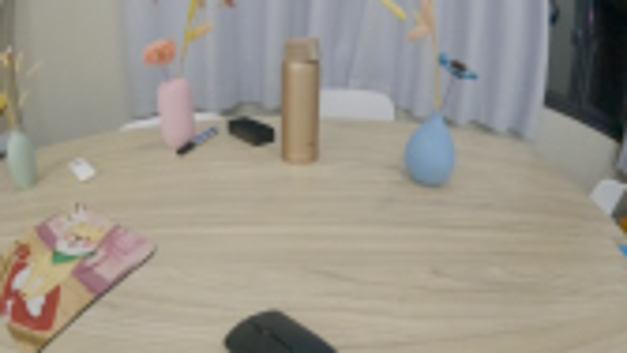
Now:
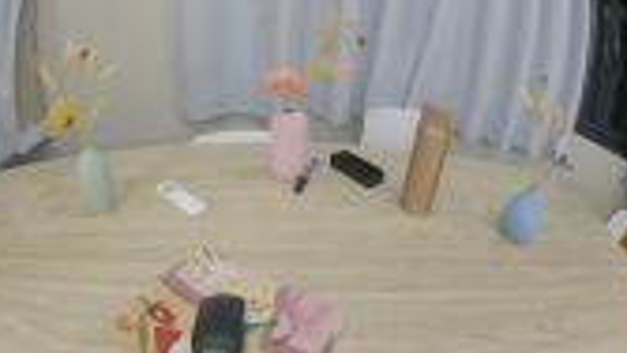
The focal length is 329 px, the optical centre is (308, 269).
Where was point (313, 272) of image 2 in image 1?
[151, 213]
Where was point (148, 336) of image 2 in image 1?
[8, 268]
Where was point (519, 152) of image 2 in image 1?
[484, 129]
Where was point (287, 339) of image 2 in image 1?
[94, 267]
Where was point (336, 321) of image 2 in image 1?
[145, 251]
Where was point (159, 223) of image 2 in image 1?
[57, 189]
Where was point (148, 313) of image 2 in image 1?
[15, 252]
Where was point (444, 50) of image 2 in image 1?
[383, 25]
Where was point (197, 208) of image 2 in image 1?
[88, 174]
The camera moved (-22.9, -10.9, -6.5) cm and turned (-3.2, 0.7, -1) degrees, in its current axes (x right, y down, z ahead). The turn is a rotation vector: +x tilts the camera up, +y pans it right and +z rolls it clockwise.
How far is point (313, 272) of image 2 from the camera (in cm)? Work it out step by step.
In image 1: (151, 213)
Lens distortion: too large to triangulate
Estimated depth ≈ 47.4 cm
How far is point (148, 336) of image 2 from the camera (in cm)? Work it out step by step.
In image 1: (8, 268)
Lens distortion: too large to triangulate
Estimated depth ≈ 36.8 cm
